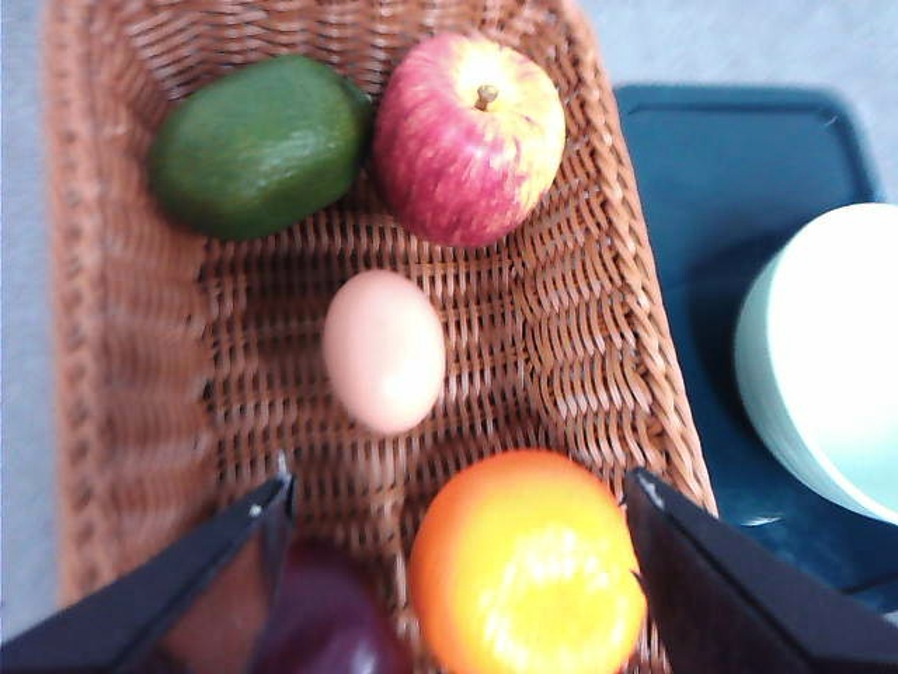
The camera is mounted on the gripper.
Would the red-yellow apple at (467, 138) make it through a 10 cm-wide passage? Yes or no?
Yes.

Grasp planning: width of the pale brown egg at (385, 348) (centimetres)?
A grasp on the pale brown egg at (385, 348) requires a jaw opening of about 4.4 cm.

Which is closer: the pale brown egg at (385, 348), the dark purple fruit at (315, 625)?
The pale brown egg at (385, 348) and the dark purple fruit at (315, 625) differ in depth, and the closer of them is the dark purple fruit.

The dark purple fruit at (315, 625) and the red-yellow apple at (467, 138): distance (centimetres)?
distance from the dark purple fruit at (315, 625) to the red-yellow apple at (467, 138) is roughly 15.6 cm

